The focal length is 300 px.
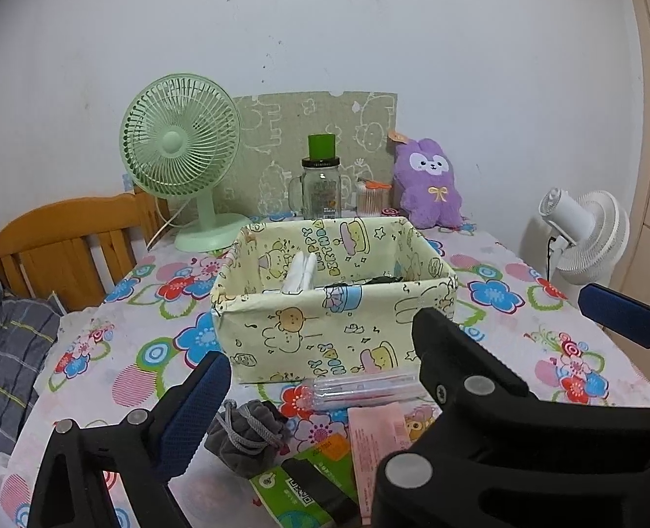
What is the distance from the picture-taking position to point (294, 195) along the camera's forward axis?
69.2 cm

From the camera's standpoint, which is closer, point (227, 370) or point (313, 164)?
point (227, 370)

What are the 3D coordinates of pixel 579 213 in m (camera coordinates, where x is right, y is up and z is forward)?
(0.656, 0.136, 0.569)

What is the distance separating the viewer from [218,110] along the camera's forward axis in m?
0.410

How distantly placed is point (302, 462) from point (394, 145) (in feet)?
2.176

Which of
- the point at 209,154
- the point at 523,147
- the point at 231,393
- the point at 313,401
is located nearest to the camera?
the point at 313,401

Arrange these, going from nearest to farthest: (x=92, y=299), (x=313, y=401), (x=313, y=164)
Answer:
(x=313, y=401), (x=313, y=164), (x=92, y=299)

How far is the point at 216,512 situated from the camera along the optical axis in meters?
0.146

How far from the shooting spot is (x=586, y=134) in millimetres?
639

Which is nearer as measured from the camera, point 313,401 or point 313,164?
point 313,401

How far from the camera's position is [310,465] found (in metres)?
0.166

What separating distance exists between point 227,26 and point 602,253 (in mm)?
1044

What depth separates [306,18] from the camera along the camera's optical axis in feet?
1.658

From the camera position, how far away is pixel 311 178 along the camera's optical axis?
546mm

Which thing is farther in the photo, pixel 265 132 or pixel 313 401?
pixel 265 132

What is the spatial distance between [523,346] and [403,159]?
18.61 inches

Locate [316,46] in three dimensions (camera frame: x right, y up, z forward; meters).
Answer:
(-0.030, 0.481, 0.541)

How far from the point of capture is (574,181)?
716 millimetres

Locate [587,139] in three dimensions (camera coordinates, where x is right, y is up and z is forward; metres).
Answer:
(0.857, 0.427, 0.646)

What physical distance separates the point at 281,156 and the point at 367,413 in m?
0.593

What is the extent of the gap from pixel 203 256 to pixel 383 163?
0.454 meters

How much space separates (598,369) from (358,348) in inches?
10.89

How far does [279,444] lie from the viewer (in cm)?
18.3
